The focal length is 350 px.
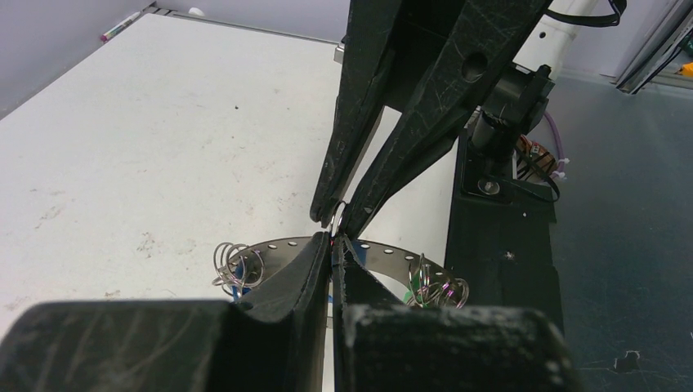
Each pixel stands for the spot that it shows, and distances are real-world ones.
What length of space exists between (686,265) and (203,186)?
627 millimetres

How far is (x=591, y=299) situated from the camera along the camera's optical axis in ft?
1.316

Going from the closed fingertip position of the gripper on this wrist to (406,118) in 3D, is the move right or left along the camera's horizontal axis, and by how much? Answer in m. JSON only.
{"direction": "right", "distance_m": 0.028}

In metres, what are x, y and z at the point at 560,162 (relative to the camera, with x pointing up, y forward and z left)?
(0.056, 0.528, -0.325)

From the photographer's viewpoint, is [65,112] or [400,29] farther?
[65,112]

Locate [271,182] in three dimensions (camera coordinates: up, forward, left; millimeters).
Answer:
(25, 491, 101)

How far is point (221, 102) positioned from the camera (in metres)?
0.595

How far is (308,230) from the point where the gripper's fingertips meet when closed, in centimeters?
29.8

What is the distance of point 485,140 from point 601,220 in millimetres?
187

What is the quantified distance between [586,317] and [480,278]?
0.387 feet

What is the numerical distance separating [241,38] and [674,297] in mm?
809

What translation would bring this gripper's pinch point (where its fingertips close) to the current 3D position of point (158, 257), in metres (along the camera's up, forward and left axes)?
(-0.051, 0.265, 0.214)

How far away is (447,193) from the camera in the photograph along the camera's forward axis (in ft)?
1.609

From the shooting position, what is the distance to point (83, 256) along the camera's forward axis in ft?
1.349

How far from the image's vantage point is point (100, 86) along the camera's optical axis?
2.002ft

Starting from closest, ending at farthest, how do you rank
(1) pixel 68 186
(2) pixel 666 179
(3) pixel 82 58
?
(1) pixel 68 186 → (2) pixel 666 179 → (3) pixel 82 58

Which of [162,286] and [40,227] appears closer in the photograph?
[162,286]

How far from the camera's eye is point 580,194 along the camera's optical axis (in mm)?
497

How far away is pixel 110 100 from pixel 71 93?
0.247 feet

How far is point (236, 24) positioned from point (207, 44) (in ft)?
0.417

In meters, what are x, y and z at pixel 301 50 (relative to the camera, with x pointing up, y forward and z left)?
(0.299, 0.702, 0.087)

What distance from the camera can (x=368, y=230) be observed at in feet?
1.466

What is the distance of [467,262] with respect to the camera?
42.3 centimetres

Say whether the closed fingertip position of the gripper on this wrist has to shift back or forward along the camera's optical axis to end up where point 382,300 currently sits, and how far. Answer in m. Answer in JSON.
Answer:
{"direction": "back", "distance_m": 0.070}

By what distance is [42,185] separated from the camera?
473 mm

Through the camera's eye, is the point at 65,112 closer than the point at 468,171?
No

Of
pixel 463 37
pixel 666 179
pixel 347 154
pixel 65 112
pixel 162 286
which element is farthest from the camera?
pixel 65 112
